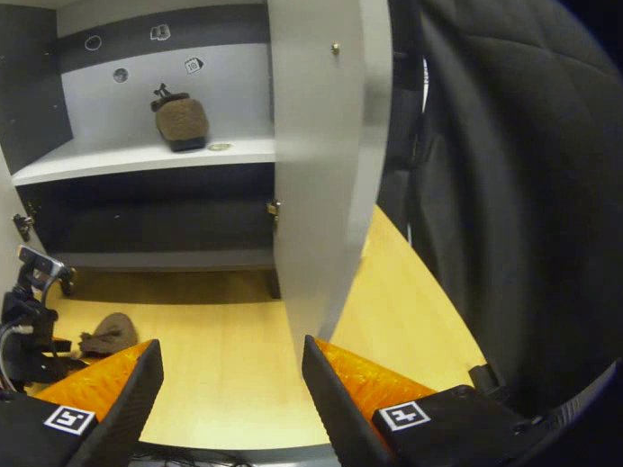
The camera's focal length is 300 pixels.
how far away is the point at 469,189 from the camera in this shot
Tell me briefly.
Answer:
Looks like 85 centimeters.
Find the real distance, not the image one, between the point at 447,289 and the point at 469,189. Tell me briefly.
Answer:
About 39 centimeters, straight-line.
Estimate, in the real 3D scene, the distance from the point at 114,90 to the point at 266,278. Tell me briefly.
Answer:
About 60 centimeters, straight-line.
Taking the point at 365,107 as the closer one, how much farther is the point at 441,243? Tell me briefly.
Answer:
86 centimeters behind.
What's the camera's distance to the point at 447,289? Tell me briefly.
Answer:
Approximately 95 centimeters.
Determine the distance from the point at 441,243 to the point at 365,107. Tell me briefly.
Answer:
It comes to 98 centimeters.
